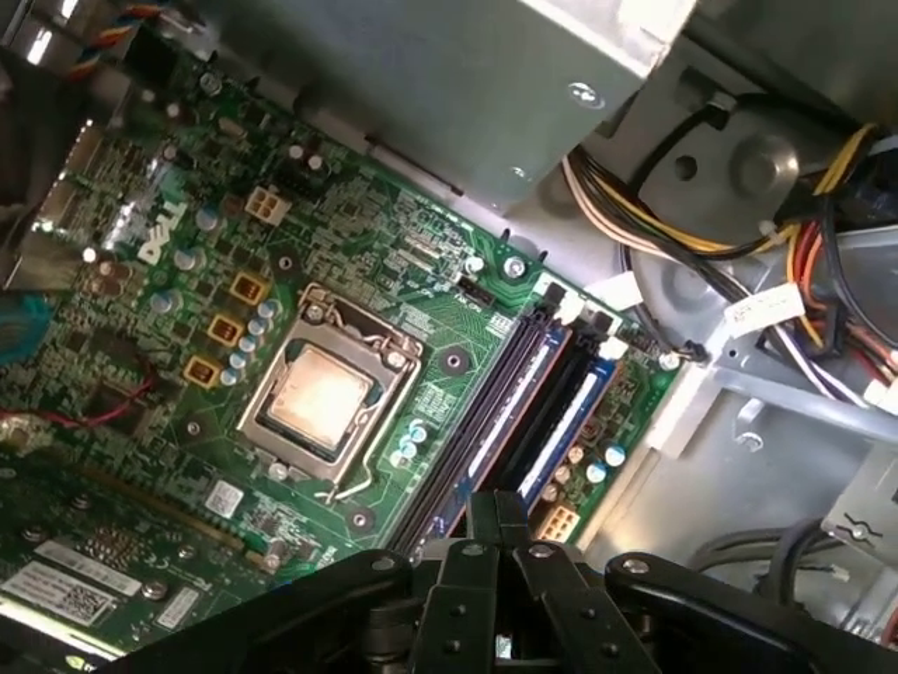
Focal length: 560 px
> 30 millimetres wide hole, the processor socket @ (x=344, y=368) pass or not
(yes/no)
no
